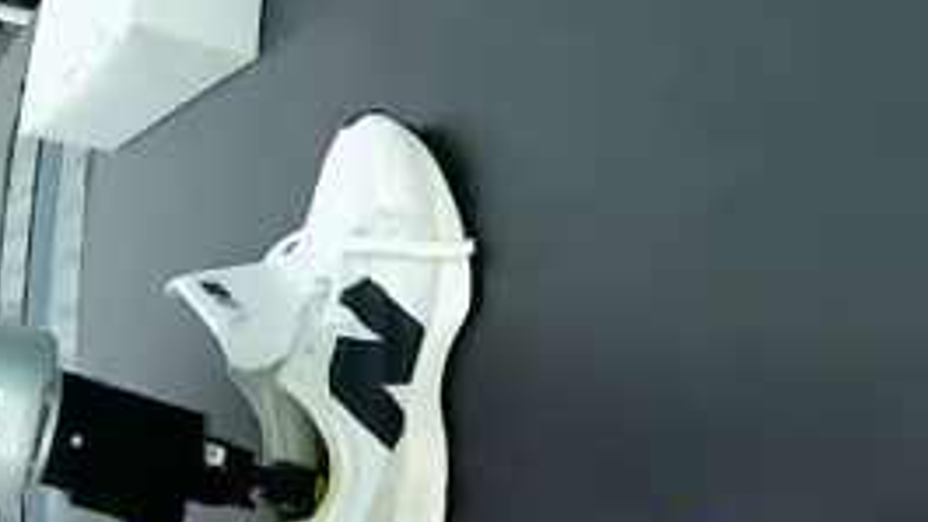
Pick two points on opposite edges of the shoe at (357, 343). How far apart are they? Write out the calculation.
Real size ≈ 14.6 cm
Edge pixels: (237, 379), (468, 310)
Apparent size = √((468 - 237)² + (379 - 310)²) = 241 px
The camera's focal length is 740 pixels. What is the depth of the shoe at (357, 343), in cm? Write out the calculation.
Distance = focal length · real size / apparent size = 740 · 14.6 / 241 = 44.8 cm
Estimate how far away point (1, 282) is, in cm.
141.2
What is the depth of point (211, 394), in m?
0.69
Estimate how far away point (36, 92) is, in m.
0.80
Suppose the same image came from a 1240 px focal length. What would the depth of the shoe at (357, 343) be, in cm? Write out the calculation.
Distance = focal length · real size / apparent size = 1240 · 14.6 / 241 = 75.1 cm
